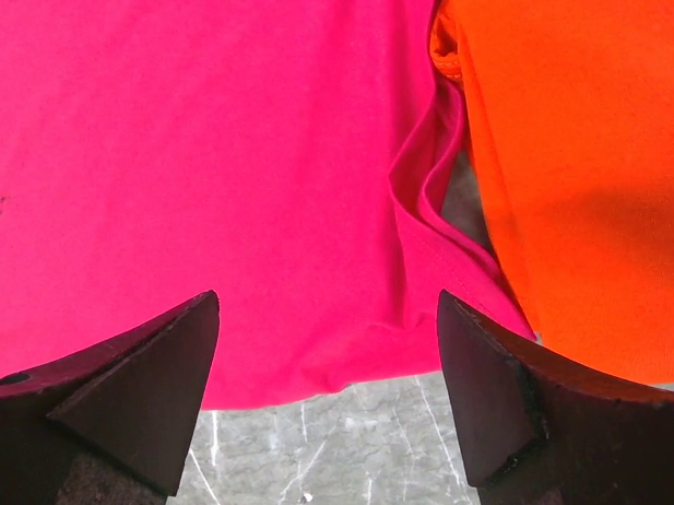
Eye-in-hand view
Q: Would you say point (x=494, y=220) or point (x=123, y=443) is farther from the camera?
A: Point (x=494, y=220).
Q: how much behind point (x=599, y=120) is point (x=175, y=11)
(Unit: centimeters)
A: About 8.9 cm.
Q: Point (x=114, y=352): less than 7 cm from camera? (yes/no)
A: No.
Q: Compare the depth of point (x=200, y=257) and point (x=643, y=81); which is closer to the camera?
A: Point (x=643, y=81).
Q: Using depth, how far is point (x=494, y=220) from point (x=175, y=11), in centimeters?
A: About 22.3 cm.
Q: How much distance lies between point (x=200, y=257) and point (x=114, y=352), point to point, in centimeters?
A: About 20.7 cm.
